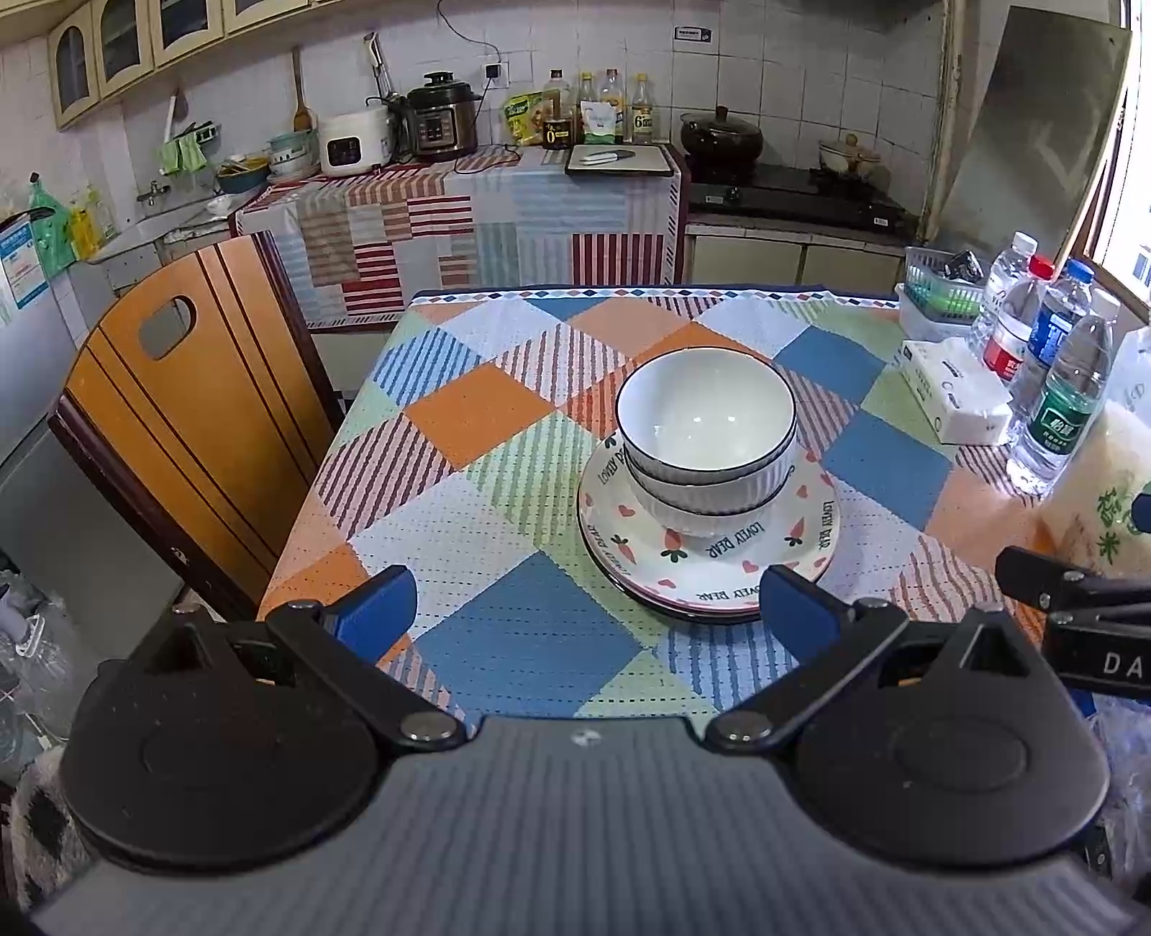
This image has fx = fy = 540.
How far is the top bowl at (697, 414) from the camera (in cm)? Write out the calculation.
Real span ≈ 11.9 cm
Edges: (620, 431), (793, 397)
Span in the image = √((793 − 620)² + (431 − 397)²) = 176 px
Distance = focal length × real span / span in the image = 540 × 11.9 / 176 = 36.5 cm
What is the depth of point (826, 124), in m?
1.469
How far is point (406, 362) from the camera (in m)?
0.630
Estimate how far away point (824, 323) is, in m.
0.674
